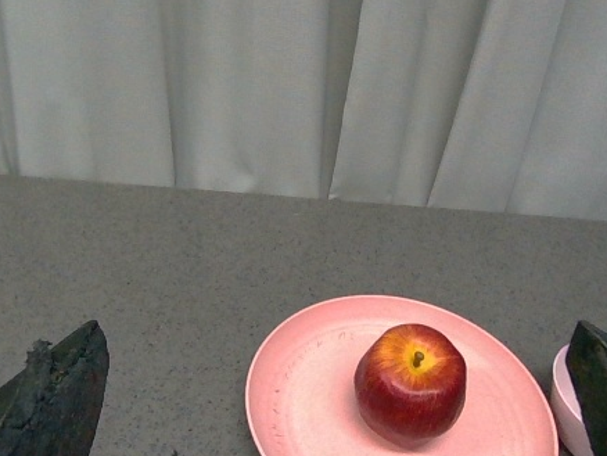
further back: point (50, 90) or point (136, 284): point (50, 90)
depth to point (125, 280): 551mm
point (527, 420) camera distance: 420mm
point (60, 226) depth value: 625mm
